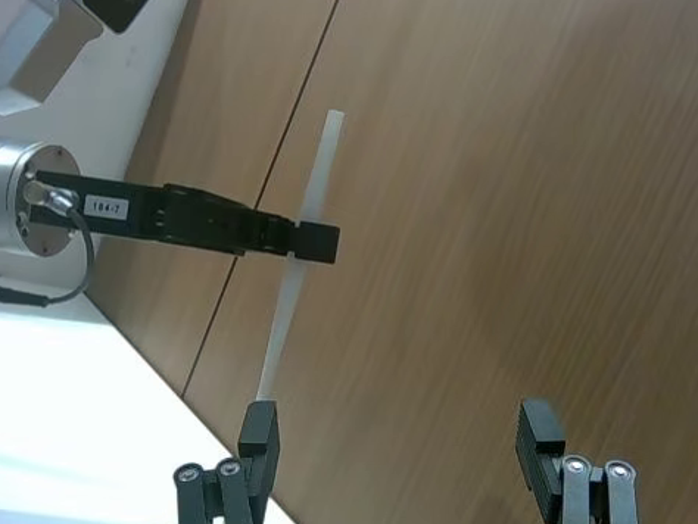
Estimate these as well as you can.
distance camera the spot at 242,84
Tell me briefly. I'd say 76.5 cm.
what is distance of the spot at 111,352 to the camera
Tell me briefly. About 78.6 cm from the camera.
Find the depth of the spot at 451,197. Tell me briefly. I'd estimate 50.8 cm.
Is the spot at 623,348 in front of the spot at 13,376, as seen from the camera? yes
